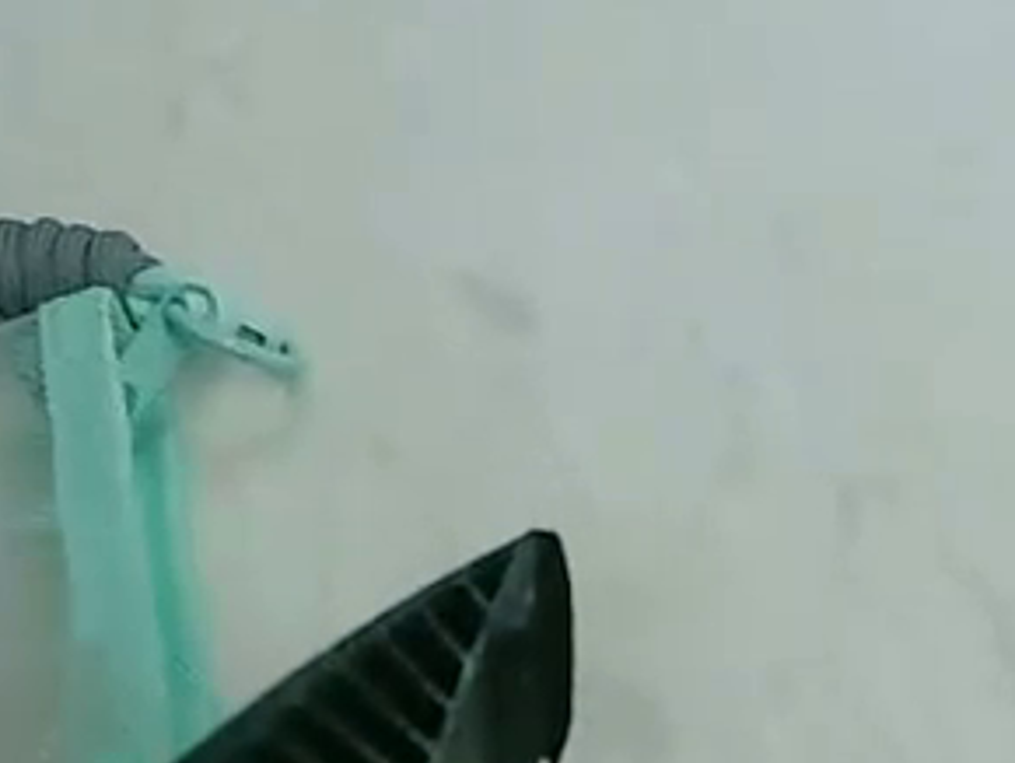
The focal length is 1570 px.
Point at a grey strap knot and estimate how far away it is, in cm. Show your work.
Pixel: (29, 257)
Edges: (33, 218), (33, 309)
Apparent size = 309 − 218 = 91 px
Actual size ≈ 1.4 cm
Depth = focal length × actual size / apparent size = 1570 × 1.4 / 91 = 24.2 cm
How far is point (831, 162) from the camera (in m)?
0.257
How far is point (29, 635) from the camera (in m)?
0.233
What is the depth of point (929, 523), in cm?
23.3
